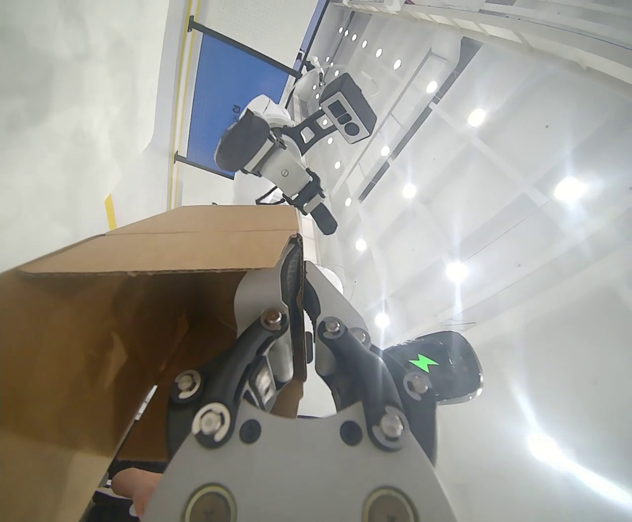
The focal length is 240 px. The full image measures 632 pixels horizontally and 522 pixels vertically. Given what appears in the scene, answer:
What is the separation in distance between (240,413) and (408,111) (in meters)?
6.761

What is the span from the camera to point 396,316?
200.91 inches

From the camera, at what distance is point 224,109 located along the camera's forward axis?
2.666 m

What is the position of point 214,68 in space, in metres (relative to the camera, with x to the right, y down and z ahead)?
(-0.909, -2.045, 2.350)

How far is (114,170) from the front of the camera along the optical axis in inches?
17.34

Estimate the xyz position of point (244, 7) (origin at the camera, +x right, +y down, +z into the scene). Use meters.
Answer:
(-0.525, -2.342, 1.974)

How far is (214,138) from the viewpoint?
290.3cm

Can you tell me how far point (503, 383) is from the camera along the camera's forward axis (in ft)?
11.085

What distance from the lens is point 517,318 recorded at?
136.69 inches

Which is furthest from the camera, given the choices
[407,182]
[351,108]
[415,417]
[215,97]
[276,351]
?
[407,182]

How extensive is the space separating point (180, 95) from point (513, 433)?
20.154ft

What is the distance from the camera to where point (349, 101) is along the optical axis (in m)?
0.250

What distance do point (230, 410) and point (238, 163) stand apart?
8.19 inches

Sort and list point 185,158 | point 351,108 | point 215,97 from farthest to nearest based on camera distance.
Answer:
1. point 185,158
2. point 215,97
3. point 351,108

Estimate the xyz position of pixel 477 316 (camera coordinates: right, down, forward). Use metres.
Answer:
(3.047, 0.889, 3.981)

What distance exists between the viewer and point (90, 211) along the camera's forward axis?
396mm

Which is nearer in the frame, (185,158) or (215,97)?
(215,97)

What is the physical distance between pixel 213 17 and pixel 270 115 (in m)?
2.804

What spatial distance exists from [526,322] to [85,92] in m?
4.910

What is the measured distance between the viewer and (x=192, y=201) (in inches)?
149.00

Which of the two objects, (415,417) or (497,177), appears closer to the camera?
(415,417)

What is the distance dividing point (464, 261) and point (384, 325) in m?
2.061
